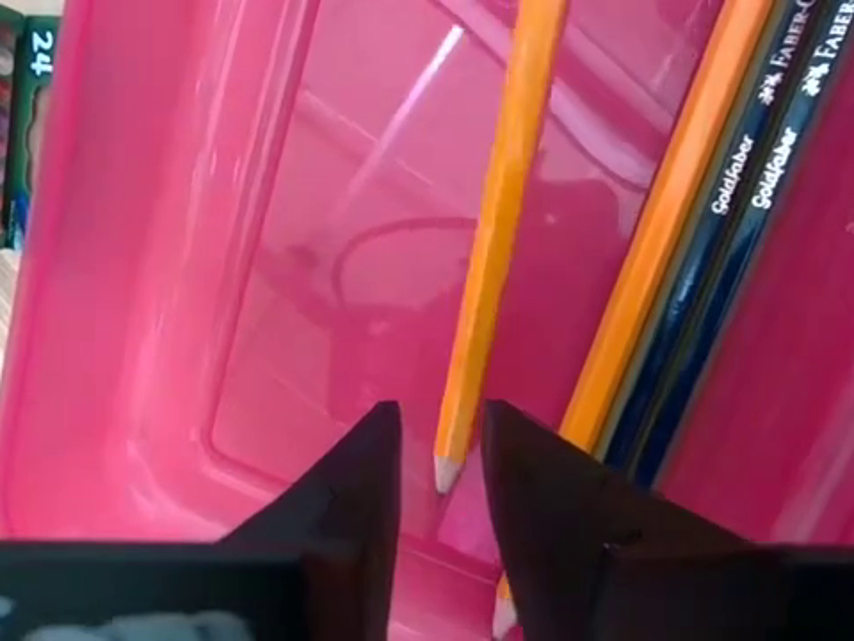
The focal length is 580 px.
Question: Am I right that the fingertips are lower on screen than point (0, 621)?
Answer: no

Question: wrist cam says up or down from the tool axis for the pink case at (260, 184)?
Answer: up

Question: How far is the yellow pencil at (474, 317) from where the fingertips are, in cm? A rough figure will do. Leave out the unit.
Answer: 2

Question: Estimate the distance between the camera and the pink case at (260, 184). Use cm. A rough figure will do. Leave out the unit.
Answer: 15

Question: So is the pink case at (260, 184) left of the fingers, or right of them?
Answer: left

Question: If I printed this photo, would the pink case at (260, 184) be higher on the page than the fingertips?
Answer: yes

